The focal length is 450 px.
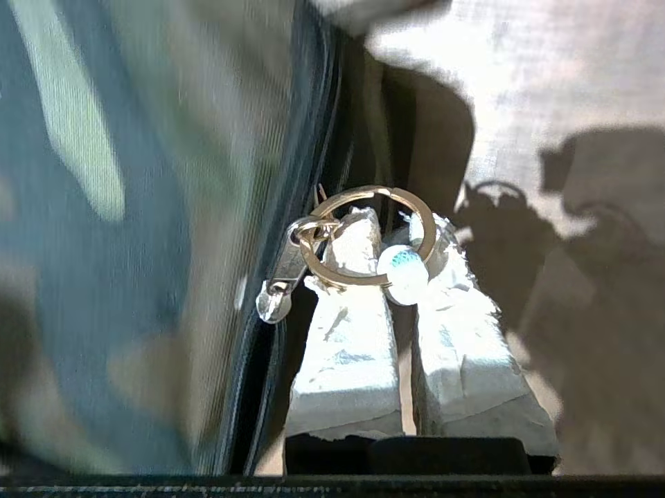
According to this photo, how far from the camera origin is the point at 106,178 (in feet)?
0.480

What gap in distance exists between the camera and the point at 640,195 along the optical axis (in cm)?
23.9

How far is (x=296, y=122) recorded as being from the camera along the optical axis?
0.123 m

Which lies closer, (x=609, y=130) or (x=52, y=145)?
(x=52, y=145)

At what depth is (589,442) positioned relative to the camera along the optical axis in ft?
0.885

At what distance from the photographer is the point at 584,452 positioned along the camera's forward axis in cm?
27.2

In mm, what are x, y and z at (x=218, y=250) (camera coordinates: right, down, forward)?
(-35, 0, 140)

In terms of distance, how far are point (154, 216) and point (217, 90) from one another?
0.149 feet

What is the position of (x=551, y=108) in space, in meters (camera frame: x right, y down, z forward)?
(0.124, -0.080, 0.246)

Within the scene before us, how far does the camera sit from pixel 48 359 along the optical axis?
0.579 feet

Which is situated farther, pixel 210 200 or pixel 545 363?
pixel 545 363

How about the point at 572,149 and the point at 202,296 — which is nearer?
the point at 202,296

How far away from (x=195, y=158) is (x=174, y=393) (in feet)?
0.279

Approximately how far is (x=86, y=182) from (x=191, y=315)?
0.055 meters

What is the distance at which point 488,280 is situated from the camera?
27.5cm

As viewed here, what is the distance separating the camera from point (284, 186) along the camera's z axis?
12.8cm
